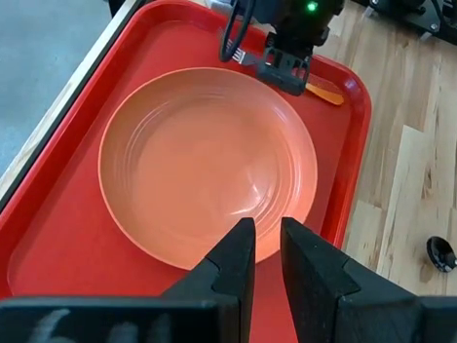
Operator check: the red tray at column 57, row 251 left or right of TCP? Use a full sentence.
With the gripper as reference, the red tray at column 57, row 251 sits to the left.
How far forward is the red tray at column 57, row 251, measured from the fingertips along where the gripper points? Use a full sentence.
The red tray at column 57, row 251 lies ahead of the gripper tips, along the gripper axis, by 19.2 cm.
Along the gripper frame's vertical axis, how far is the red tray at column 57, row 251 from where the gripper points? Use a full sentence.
Aligning the fingers with the red tray at column 57, row 251, as seen in the wrist camera, takes a vertical move of 13.3 cm down.
